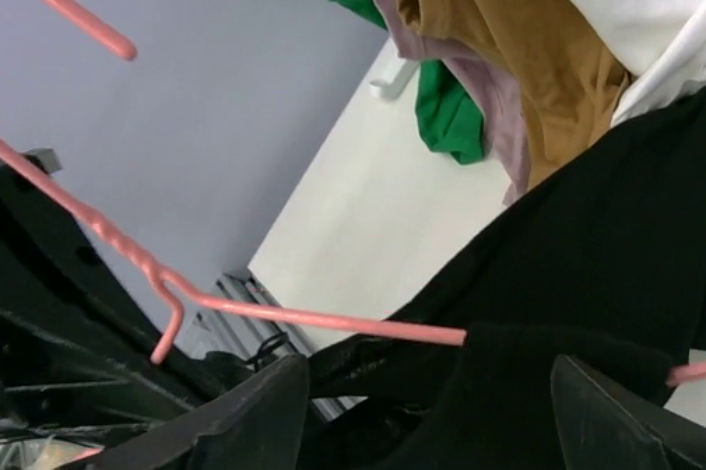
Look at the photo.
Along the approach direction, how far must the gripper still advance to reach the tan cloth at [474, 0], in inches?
13.9
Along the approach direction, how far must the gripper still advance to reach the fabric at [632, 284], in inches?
6.3
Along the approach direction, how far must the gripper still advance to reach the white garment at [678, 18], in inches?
12.6
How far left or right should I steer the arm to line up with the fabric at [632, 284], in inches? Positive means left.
-5.3
